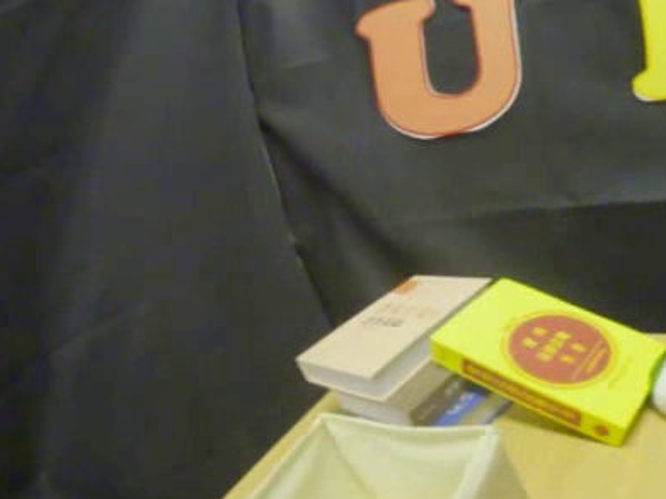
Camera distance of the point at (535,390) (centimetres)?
Estimated at 55 cm.
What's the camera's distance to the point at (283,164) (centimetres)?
121 cm or so.
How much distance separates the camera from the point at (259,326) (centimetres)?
About 120 cm from the camera.
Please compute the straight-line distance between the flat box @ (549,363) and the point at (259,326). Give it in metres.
Around 0.75 m.
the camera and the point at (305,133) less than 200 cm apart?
Yes.
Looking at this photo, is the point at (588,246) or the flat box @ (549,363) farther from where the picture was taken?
That's the point at (588,246).
